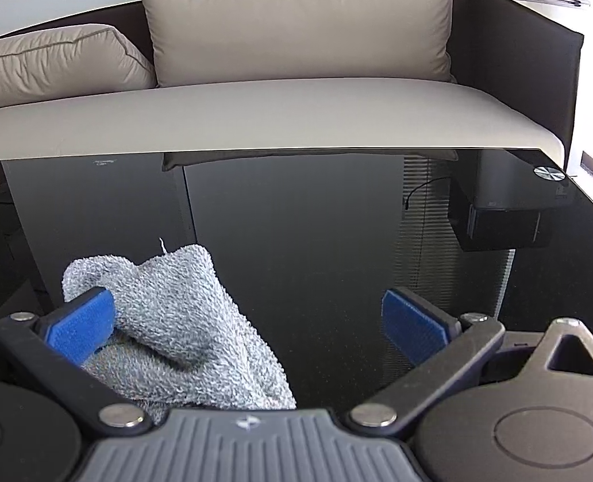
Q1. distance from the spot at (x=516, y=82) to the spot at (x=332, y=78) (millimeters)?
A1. 529 millimeters

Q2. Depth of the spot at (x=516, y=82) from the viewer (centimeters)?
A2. 87.7 centimeters

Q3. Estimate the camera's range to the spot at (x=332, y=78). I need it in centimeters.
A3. 117.0 centimeters

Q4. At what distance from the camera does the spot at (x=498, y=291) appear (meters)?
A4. 0.274 meters

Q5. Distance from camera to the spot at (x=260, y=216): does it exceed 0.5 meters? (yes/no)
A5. no

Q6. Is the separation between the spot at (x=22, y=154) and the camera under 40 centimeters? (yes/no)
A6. no

